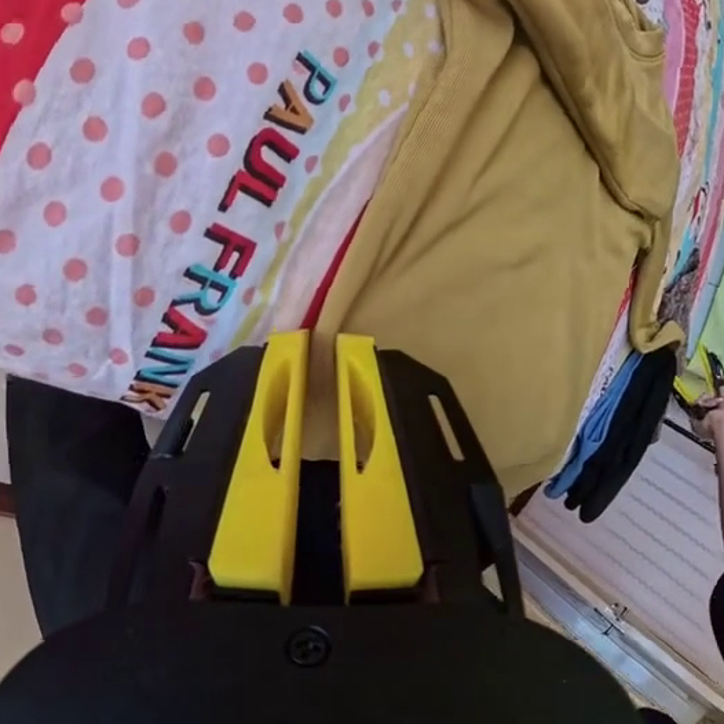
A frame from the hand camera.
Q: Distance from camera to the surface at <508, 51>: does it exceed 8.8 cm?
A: Yes.
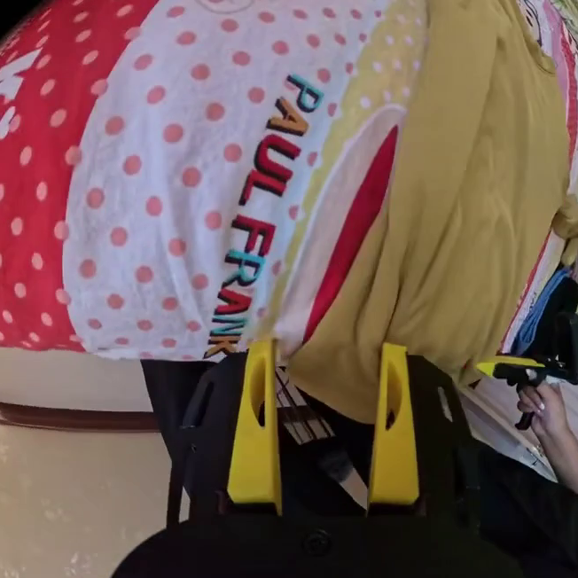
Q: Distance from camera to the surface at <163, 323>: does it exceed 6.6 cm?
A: Yes.
